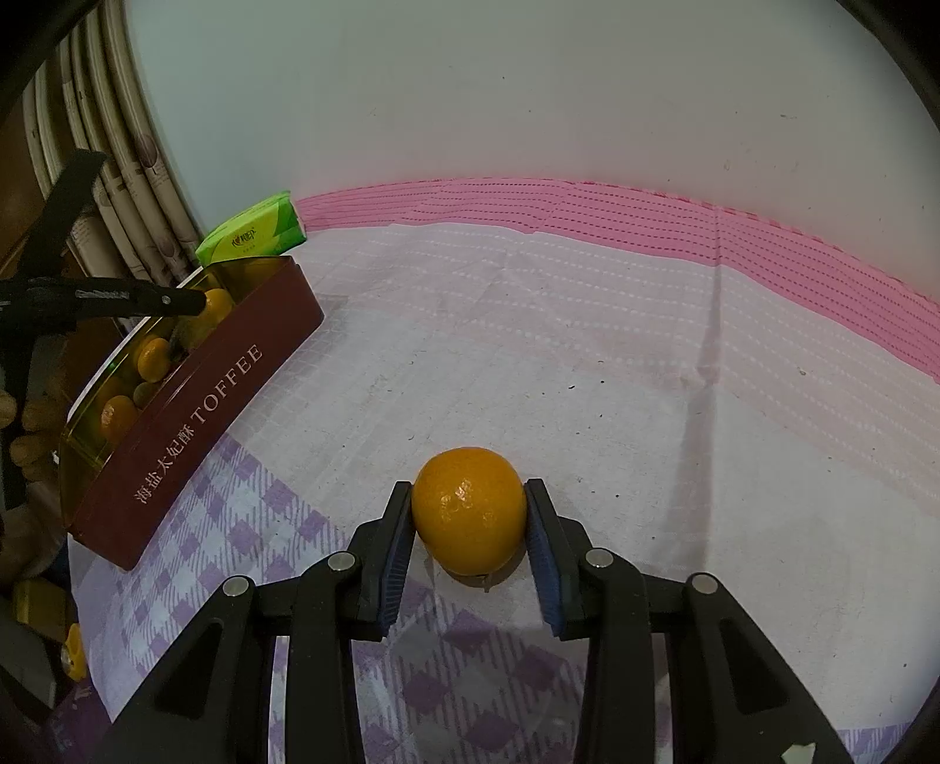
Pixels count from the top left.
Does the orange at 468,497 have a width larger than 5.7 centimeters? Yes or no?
No

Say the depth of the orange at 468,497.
3.8 inches

